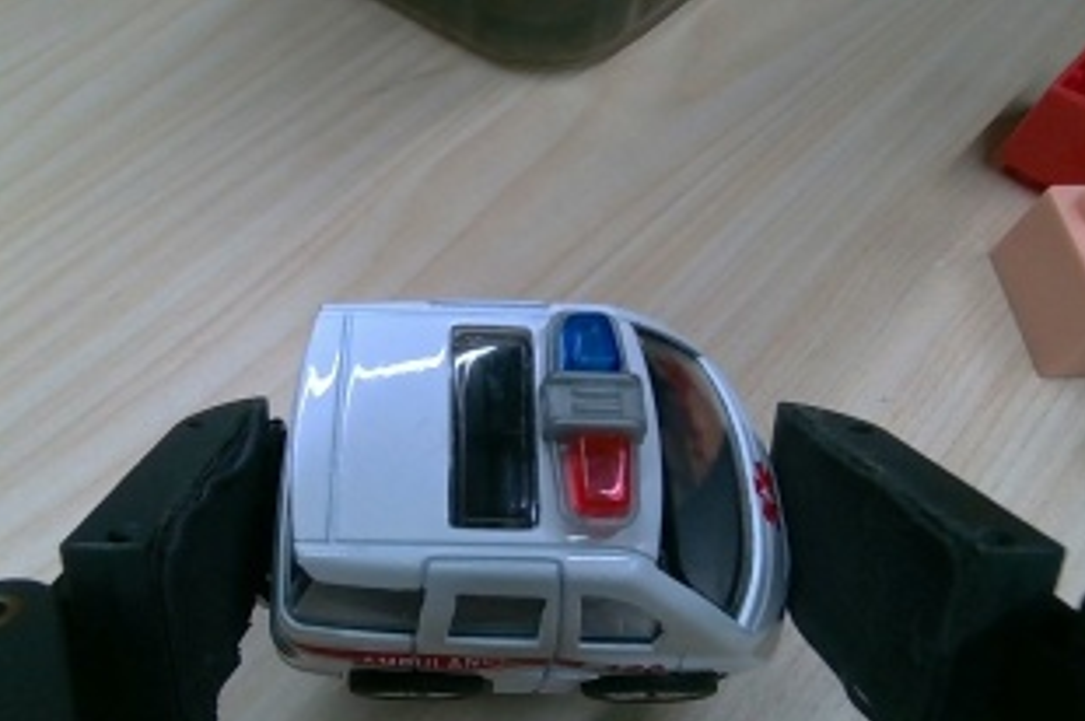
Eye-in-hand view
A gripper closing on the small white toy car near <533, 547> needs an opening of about 0.05 m.
